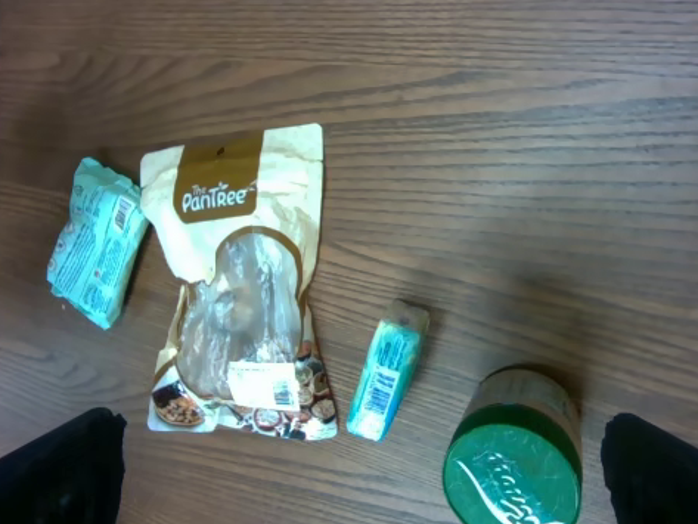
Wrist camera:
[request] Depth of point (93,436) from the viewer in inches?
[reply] around 3.4 inches
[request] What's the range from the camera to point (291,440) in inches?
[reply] around 14.8 inches
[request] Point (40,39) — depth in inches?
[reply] around 17.4 inches
